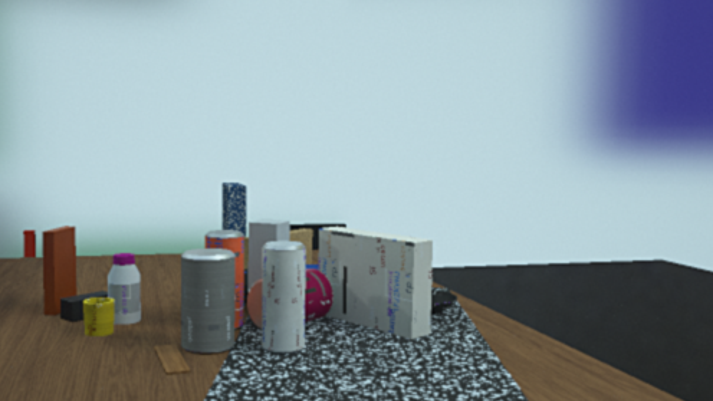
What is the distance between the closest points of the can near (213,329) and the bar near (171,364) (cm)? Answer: 0.6
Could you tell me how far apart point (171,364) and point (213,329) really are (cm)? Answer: 6.8
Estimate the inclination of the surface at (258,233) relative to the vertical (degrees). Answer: 0
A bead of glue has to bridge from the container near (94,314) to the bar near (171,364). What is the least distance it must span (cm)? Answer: 9.3
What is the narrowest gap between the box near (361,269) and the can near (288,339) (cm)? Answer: 13.2
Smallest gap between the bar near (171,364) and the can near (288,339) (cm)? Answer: 10.0
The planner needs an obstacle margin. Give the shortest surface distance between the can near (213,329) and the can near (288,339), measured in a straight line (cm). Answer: 3.5
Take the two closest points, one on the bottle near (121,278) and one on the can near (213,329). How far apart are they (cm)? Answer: 13.7
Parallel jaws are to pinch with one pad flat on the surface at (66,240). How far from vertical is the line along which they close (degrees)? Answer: 90
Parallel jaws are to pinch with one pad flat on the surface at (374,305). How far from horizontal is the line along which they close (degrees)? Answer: 0
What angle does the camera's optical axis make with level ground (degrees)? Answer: 5
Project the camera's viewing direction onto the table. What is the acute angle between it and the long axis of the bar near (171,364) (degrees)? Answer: 24
